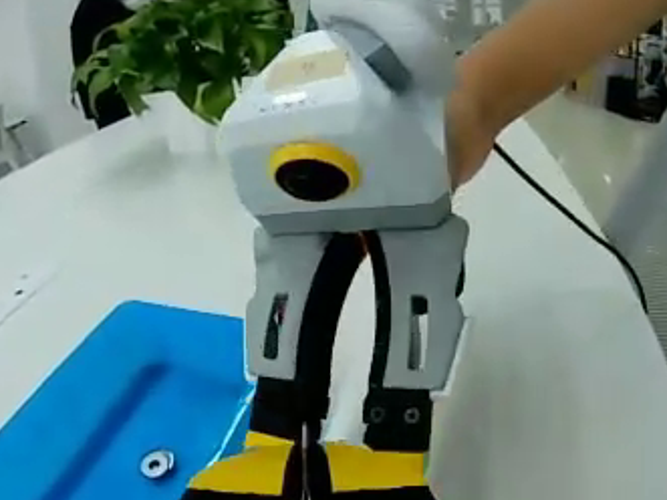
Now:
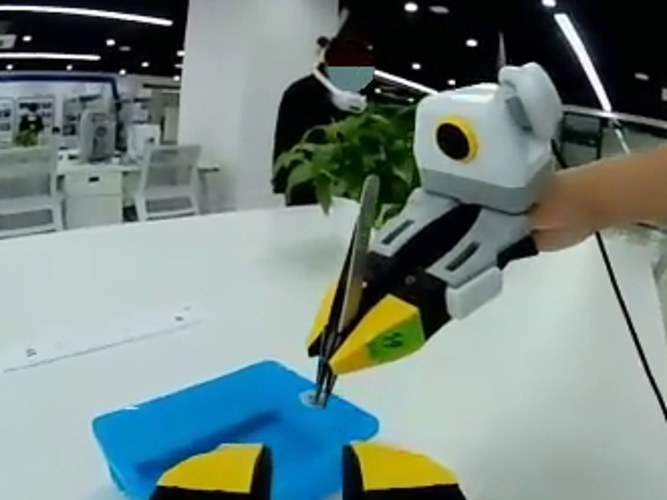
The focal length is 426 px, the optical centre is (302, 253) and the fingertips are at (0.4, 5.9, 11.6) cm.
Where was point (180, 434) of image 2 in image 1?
[62, 440]
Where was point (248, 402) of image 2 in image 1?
[123, 362]
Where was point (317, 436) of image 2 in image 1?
[212, 370]
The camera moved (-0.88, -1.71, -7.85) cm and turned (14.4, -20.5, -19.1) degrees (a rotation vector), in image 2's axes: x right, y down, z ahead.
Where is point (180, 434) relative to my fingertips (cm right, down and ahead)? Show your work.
In image 1: (62, 440)
Lens distortion: too large to triangulate
Depth ≈ 29.5 cm
Right of the camera ≈ -9.4 cm
Down from the camera ≈ 13.9 cm
From the fingertips = (right, down, depth) - fingertips = (-9.4, 13.9, 29.5) - (0.4, 5.9, 11.6) = (-9.8, 8.0, 17.9) cm
Between the fingers? no
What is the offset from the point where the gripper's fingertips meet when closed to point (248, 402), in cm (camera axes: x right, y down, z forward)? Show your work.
In image 1: (123, 362)
Lens distortion: too large to triangulate
Depth ≈ 34.0 cm
Right of the camera ≈ -4.5 cm
Down from the camera ≈ 12.5 cm
From the fingertips = (right, down, depth) - fingertips = (-4.5, 12.5, 34.0) - (0.4, 5.9, 11.6) = (-4.9, 6.6, 22.4) cm
Between the fingers? no
